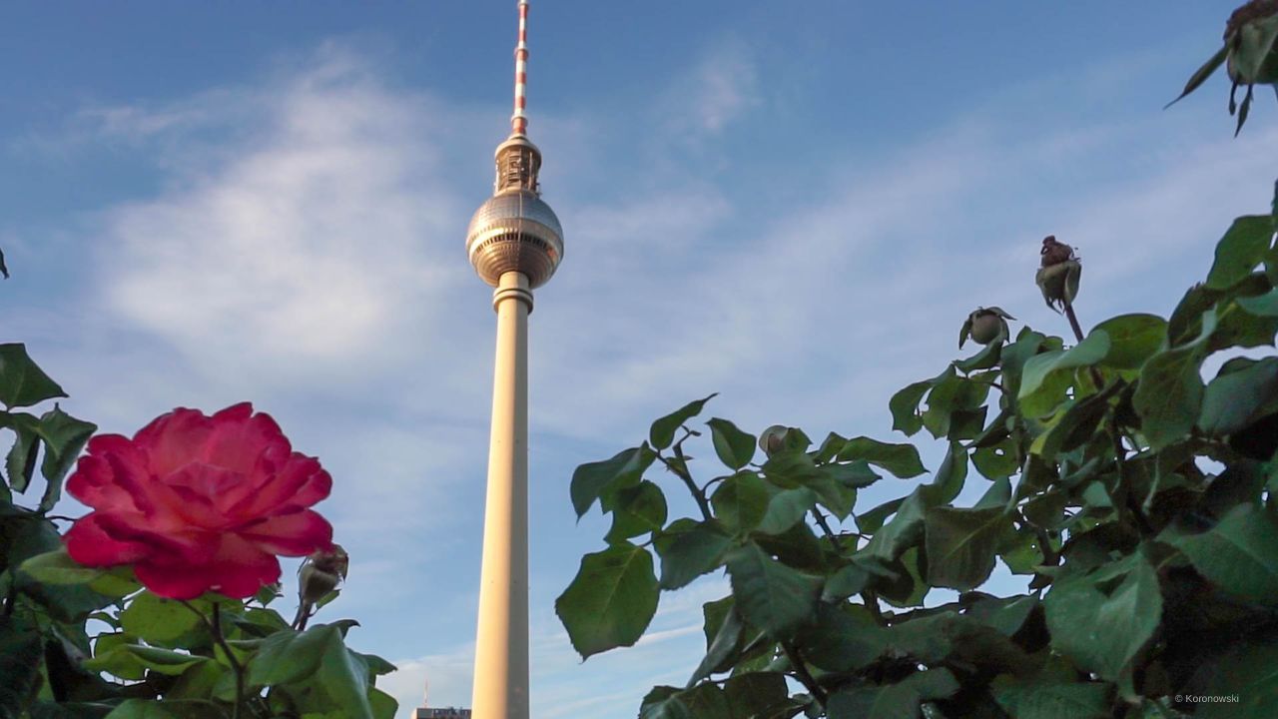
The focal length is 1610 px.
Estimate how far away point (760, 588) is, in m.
0.618
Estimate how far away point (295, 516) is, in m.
0.610
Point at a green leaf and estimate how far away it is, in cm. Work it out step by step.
Location: (1172, 389)
Endpoints: (1150, 444), (1204, 313)
Apparent size = √((1204 - 1150)² + (444 - 313)²) = 142 px
Actual size ≈ 5.5 cm
Distance from the camera = focal length × actual size / apparent size = 1610 × 5.5 / 142 = 62.4 cm
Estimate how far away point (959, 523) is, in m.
0.683
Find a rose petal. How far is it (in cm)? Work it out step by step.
Location: (214, 573)
Endpoints: (140, 581), (279, 564)
Apparent size = √((279 - 140)² + (581 - 564)²) = 140 px
Actual size ≈ 5.3 cm
Distance from the camera = focal length × actual size / apparent size = 1610 × 5.3 / 140 = 61.0 cm
